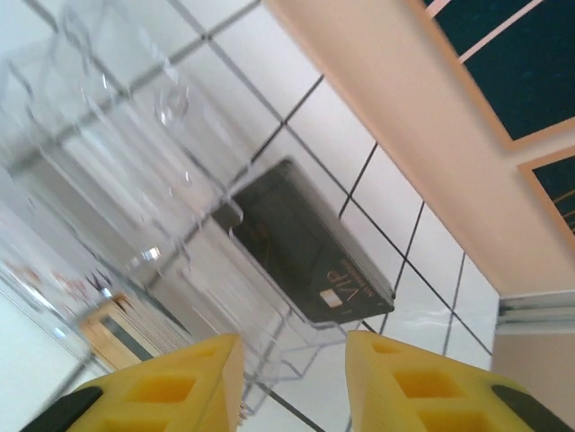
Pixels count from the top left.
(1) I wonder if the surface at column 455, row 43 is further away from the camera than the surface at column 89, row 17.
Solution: Yes
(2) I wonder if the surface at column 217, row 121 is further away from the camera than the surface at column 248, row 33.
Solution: No
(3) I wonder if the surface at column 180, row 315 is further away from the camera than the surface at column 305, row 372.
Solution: No
